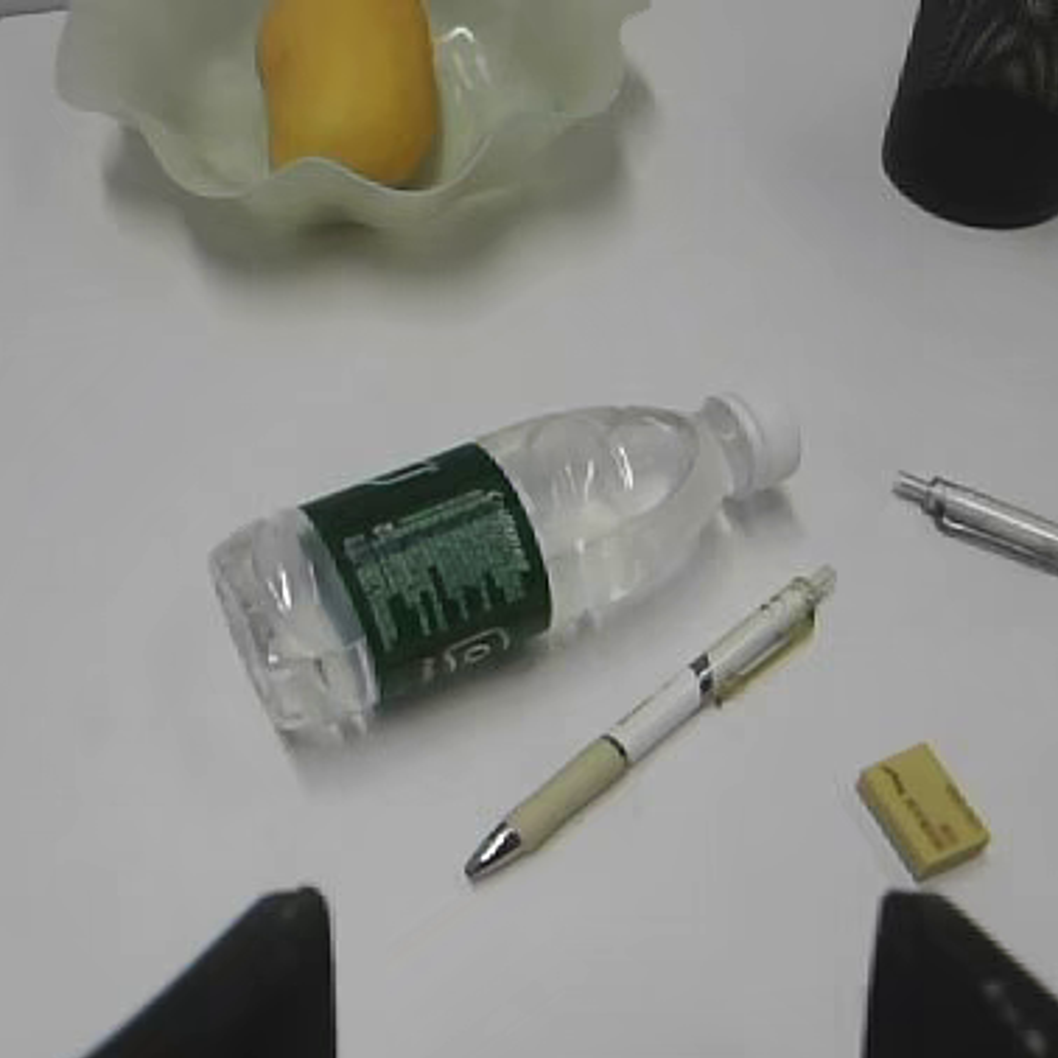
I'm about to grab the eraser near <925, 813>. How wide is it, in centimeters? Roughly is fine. 2
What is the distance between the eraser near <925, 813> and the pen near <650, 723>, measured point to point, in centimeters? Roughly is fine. 8
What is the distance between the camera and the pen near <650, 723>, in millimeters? 389
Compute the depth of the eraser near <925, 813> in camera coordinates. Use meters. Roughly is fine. 0.37
